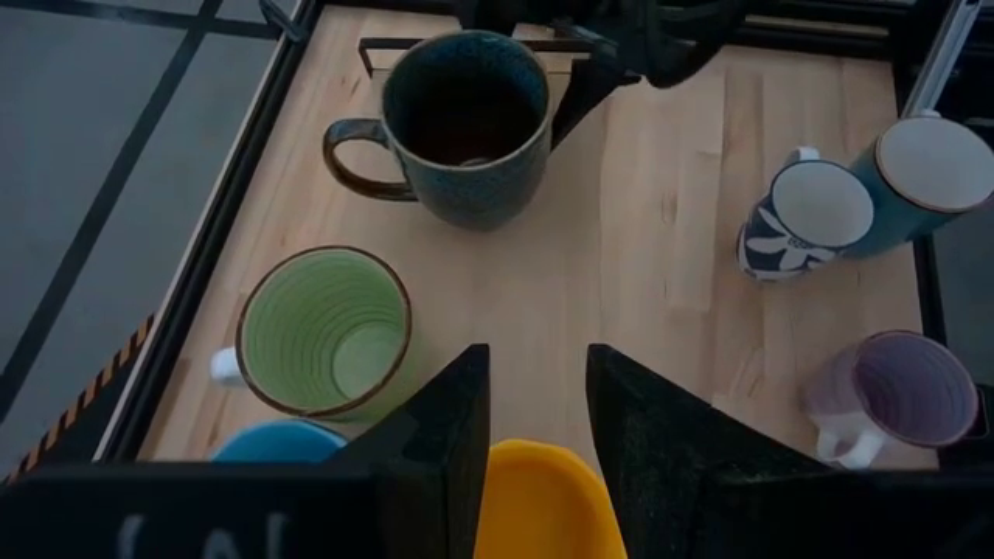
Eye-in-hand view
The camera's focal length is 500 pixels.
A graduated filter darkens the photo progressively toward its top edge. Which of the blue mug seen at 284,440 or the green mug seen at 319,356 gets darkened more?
The green mug
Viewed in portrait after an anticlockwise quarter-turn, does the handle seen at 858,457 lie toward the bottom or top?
Top
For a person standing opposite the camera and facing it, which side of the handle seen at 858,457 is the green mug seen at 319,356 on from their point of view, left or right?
Right
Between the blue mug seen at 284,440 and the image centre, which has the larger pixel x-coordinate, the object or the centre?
The centre
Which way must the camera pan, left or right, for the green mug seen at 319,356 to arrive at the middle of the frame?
Left
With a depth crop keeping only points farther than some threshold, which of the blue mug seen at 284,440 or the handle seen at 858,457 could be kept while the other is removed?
The handle
